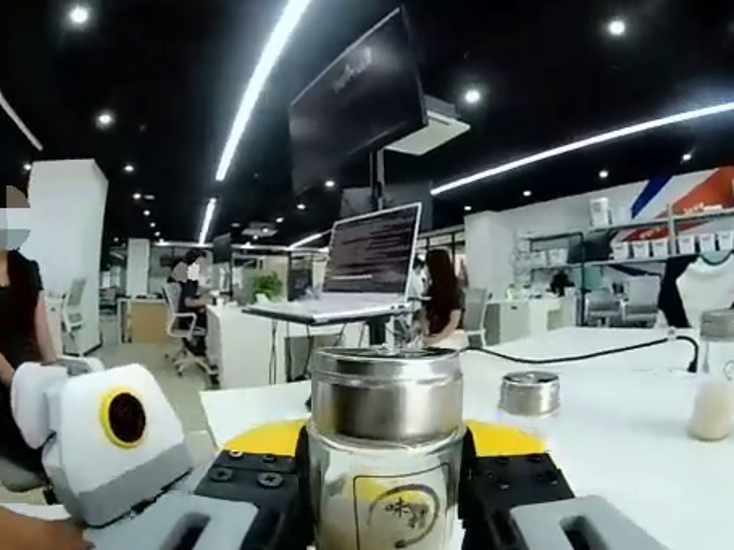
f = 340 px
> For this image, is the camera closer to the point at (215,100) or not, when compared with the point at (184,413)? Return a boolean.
false
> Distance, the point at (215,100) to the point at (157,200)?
3.67 metres
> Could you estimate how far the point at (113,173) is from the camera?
4.33 metres
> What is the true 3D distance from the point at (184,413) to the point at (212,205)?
4.87 metres
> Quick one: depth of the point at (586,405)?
0.34 metres
